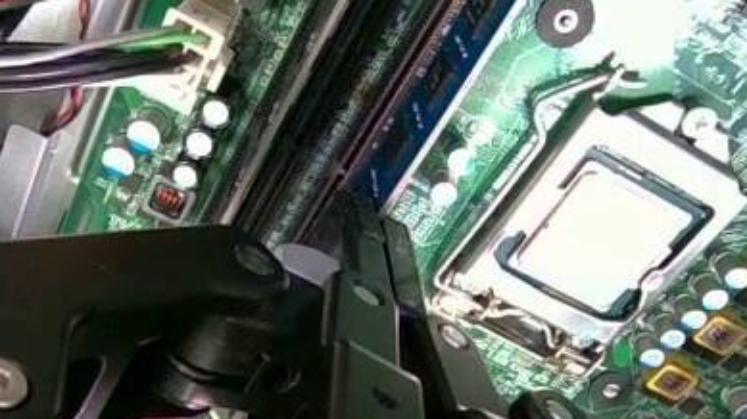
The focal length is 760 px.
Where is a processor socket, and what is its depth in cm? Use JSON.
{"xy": [617, 200], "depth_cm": 17.7}
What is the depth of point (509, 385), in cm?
22.0
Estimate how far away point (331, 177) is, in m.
0.182
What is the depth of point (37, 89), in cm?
13.1
